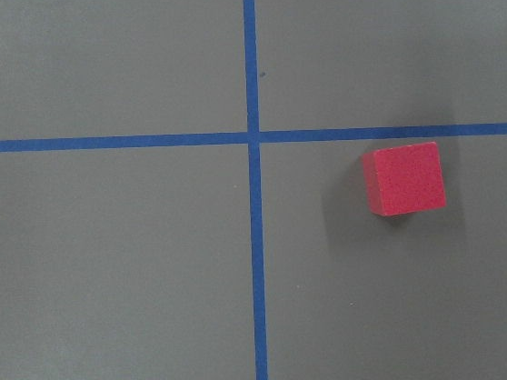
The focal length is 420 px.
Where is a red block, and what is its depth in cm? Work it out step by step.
Location: (404, 182)
Edge pixels: (367, 185), (441, 173)
Size in pixels = √((441 - 367)² + (185 - 173)²) = 75 px
Actual size ≈ 5.8 cm
Distance = focal length × actual size / size in pixels = 420 × 5.8 / 75 = 32.5 cm
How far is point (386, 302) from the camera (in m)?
0.37
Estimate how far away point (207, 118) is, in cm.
37.1
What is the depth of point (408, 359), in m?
0.36
